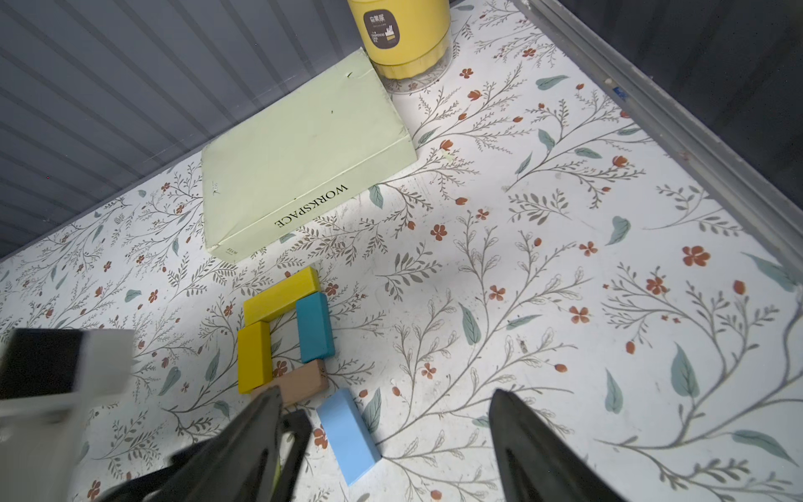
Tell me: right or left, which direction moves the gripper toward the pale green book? left
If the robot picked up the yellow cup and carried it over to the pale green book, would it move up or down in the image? down
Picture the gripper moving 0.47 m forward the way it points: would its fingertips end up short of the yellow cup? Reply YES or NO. NO
